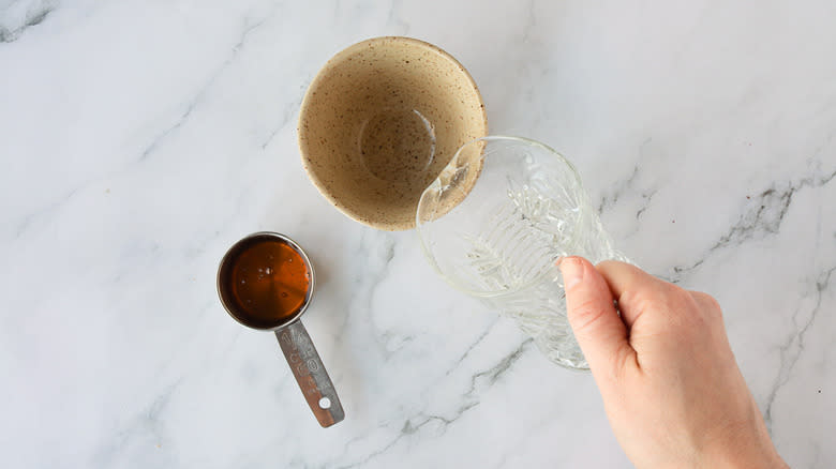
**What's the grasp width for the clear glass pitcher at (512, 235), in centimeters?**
8.7

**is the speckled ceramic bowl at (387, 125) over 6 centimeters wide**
Yes.

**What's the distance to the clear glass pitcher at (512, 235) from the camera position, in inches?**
15.6

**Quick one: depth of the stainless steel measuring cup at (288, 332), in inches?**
16.5

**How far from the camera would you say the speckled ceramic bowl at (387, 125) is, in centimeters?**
44.0

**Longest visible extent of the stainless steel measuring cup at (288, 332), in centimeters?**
11.6

